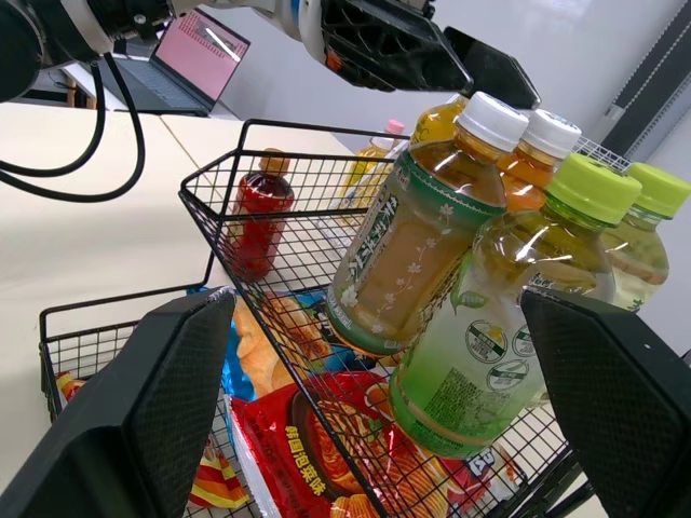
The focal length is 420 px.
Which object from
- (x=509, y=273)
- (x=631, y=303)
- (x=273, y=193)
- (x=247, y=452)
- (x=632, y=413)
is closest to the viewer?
(x=632, y=413)

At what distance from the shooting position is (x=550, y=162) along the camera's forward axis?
227mm

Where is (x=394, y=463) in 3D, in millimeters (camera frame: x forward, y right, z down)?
(271, 29, 131)

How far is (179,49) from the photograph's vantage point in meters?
1.19

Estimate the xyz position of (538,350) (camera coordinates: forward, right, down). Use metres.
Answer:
(0.096, 0.043, 0.020)

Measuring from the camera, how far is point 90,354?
335mm

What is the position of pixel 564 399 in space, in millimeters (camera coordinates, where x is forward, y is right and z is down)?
(84, 43, 28)

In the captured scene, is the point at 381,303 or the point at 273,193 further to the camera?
the point at 273,193

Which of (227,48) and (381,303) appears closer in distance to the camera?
(381,303)

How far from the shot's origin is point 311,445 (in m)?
0.27

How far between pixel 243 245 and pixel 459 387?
0.31m

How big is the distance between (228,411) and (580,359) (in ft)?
0.81

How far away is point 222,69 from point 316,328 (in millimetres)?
1019

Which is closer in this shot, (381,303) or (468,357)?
(468,357)

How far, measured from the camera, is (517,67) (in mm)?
208

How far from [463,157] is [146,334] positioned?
0.531 feet

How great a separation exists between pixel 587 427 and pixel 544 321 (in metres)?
0.02

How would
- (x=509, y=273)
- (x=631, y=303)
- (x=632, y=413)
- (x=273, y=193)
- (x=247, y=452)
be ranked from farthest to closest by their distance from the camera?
(x=273, y=193), (x=247, y=452), (x=631, y=303), (x=509, y=273), (x=632, y=413)

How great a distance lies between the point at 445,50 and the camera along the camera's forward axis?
0.16 meters

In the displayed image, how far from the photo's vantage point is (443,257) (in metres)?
0.20

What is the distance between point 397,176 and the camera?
0.677ft

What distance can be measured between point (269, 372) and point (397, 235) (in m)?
0.16

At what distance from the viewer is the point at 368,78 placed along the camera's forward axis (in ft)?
0.70
